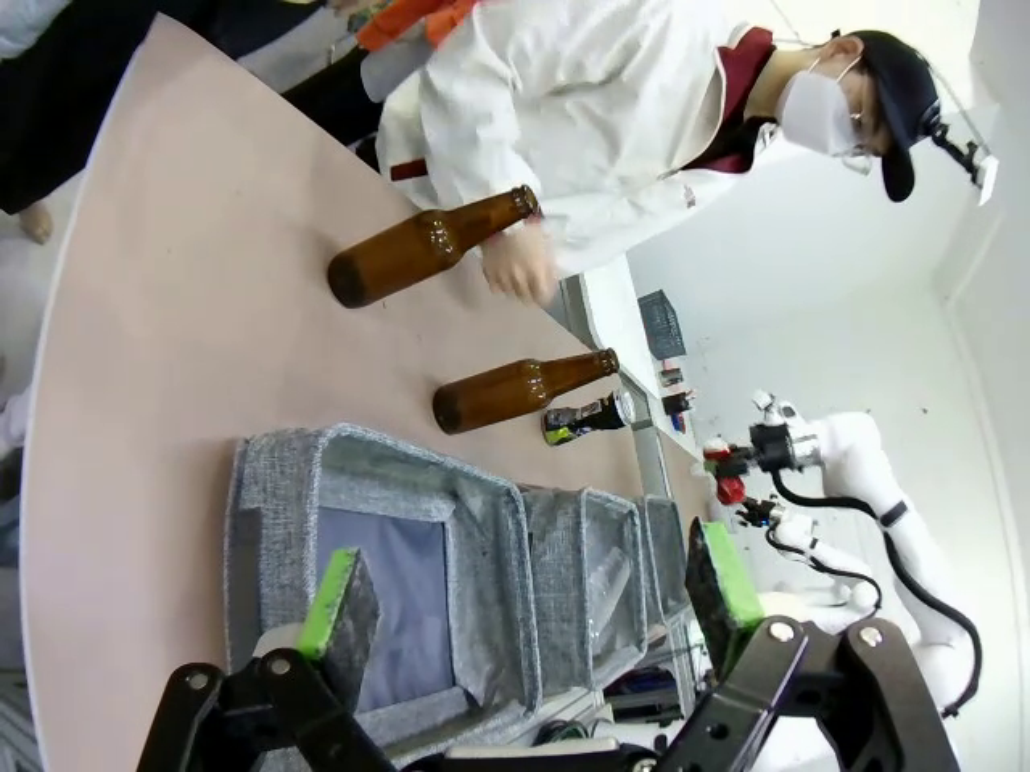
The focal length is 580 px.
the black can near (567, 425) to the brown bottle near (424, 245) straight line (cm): 43.0
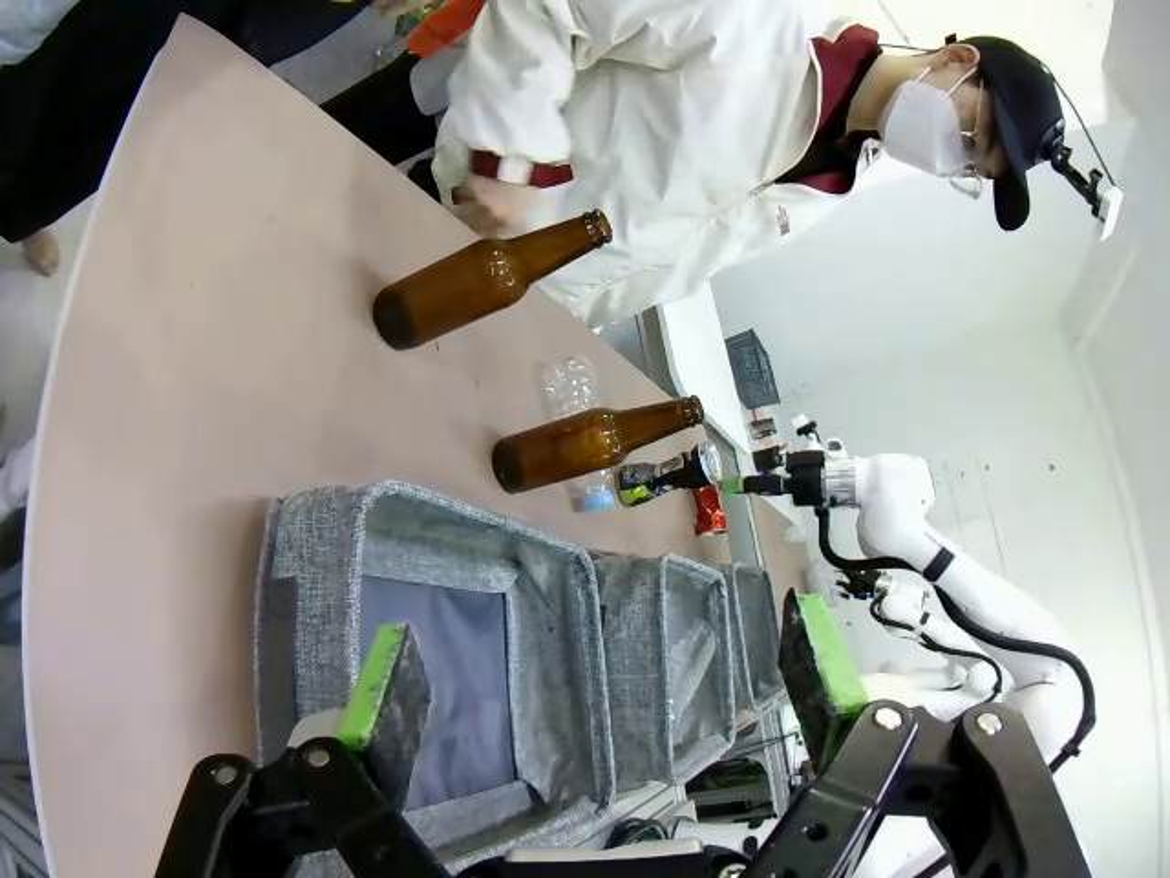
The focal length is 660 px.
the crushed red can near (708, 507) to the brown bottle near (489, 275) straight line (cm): 76.9
